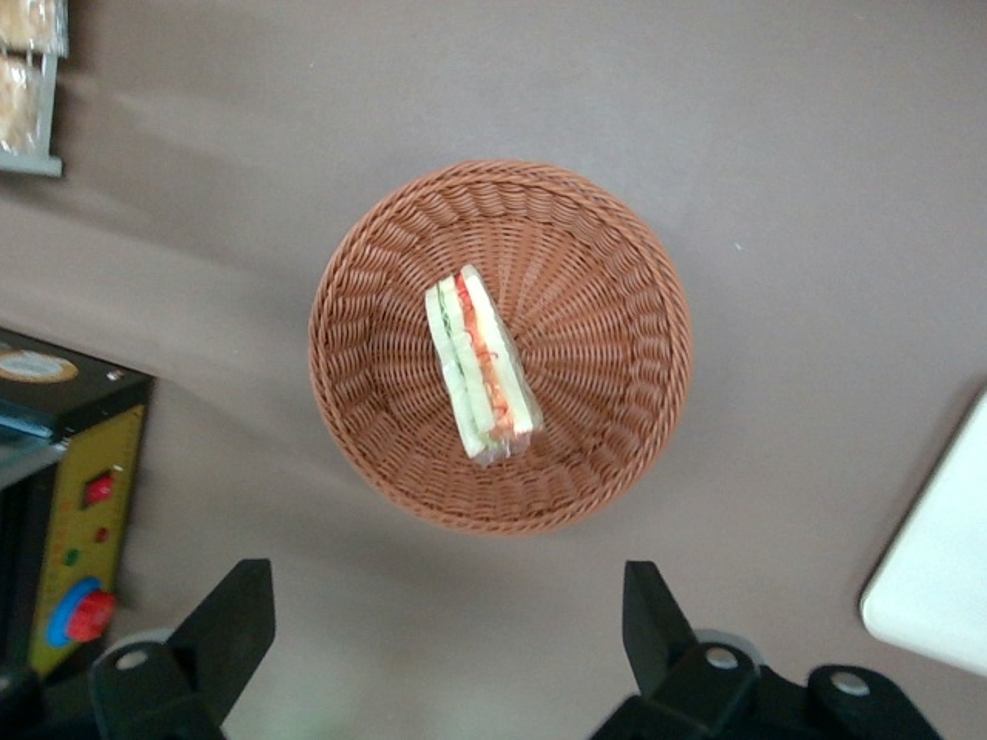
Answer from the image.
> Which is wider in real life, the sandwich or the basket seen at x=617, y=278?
basket
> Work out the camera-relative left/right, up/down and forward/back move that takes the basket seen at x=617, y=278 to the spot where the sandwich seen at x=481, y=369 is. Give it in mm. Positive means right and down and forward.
(-107, 74, -62)
